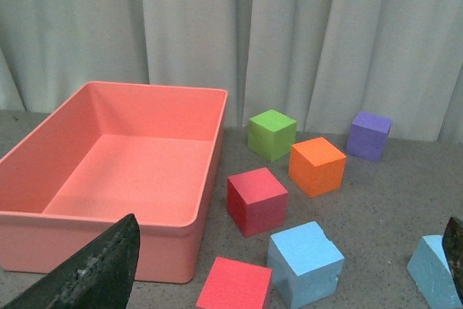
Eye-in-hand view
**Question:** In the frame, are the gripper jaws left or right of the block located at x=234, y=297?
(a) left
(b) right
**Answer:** b

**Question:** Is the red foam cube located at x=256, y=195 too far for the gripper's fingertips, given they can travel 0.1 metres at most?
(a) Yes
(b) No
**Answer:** a

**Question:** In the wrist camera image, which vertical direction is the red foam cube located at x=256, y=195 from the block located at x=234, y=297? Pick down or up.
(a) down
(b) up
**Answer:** b

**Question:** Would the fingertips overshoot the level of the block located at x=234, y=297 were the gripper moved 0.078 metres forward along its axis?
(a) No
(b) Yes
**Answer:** a

